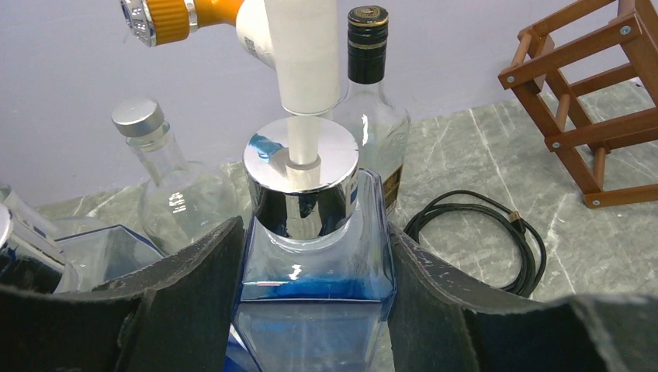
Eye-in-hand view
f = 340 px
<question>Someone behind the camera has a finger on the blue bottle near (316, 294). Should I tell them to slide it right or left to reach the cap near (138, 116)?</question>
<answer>left</answer>
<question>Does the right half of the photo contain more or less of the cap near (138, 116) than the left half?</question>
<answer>less</answer>
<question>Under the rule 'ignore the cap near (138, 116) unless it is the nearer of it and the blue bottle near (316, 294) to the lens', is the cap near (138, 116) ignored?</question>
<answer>yes</answer>
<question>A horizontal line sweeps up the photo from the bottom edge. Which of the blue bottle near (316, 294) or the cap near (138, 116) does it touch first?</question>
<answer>the blue bottle</answer>
